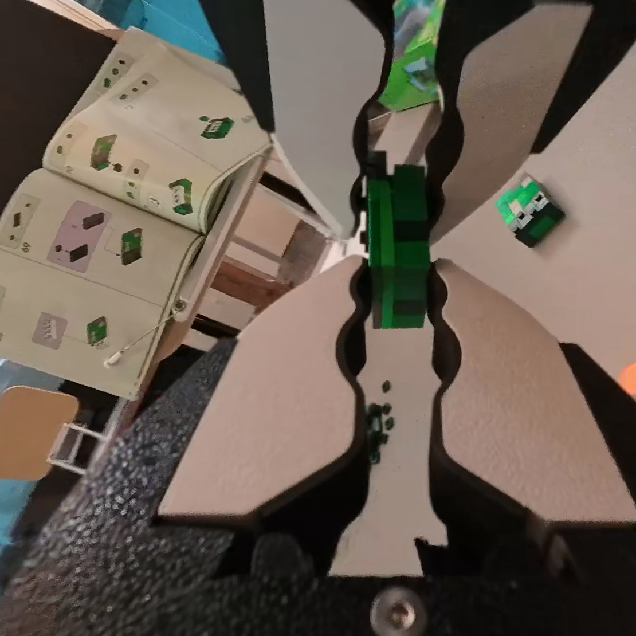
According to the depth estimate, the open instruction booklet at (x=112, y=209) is 0.512 m from the camera.
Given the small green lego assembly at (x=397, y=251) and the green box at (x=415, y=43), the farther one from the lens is the green box.
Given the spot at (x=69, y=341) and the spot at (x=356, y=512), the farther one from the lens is the spot at (x=69, y=341).
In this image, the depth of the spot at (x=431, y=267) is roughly 0.119 m.
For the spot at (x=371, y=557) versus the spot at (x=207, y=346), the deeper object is the spot at (x=207, y=346).
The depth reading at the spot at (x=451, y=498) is 0.071 m.
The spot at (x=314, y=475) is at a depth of 0.070 m.
